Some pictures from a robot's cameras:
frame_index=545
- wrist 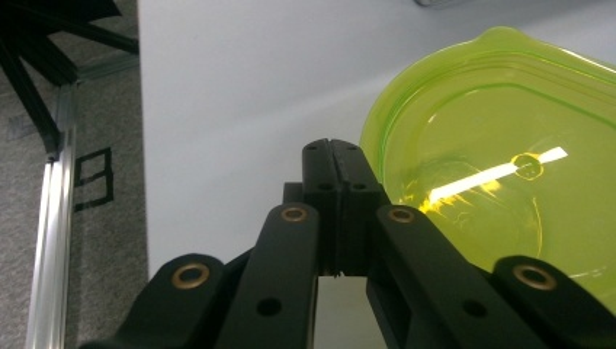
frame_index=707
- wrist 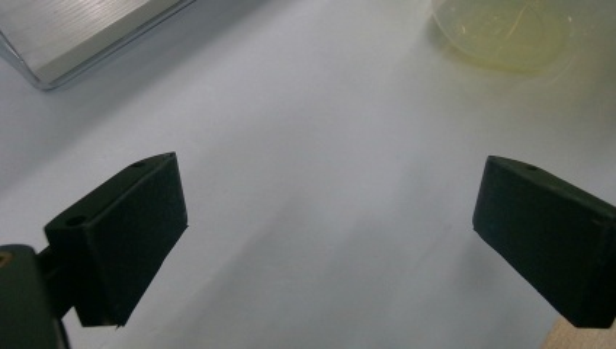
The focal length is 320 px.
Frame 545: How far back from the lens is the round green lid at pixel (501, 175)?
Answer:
15.2 cm
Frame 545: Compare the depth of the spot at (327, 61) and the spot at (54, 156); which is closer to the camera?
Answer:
the spot at (327, 61)
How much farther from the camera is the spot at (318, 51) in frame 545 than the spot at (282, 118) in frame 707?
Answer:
5.3 cm
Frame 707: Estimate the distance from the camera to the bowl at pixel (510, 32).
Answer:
17.1 cm
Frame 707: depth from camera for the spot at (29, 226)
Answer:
14.2 cm
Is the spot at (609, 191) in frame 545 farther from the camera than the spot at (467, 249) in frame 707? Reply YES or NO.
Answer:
YES
